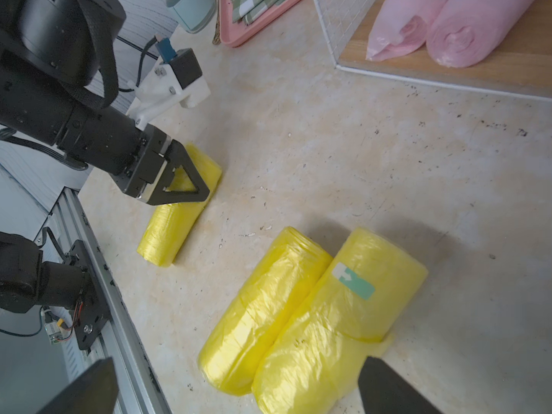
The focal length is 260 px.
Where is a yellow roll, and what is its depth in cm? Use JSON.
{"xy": [289, 269], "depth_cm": 19.4}
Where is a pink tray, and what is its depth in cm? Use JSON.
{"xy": [235, 33], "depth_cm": 39.8}
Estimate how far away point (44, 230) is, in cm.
57.8
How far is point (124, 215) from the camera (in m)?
0.441
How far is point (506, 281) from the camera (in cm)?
15.9
